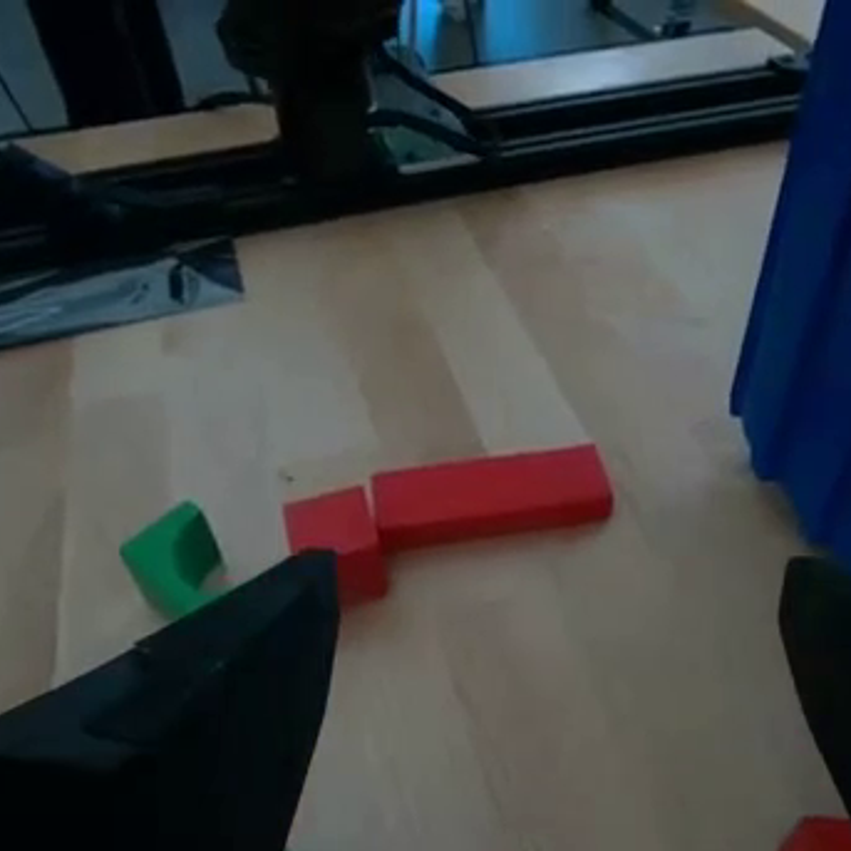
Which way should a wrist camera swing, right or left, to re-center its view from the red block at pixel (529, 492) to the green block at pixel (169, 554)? Left
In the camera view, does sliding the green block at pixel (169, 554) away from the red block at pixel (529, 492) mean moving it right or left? Left
